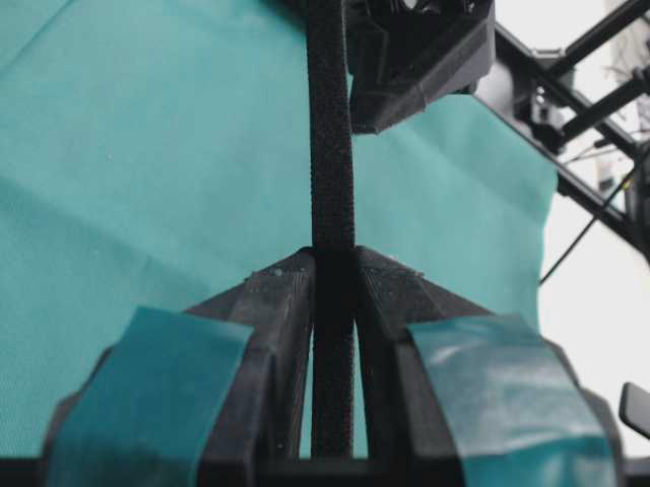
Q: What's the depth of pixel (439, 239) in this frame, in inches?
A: ~22.8 inches.
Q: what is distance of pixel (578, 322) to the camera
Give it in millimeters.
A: ~652 millimeters.
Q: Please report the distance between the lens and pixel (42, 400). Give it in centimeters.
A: ~33.3 centimeters.
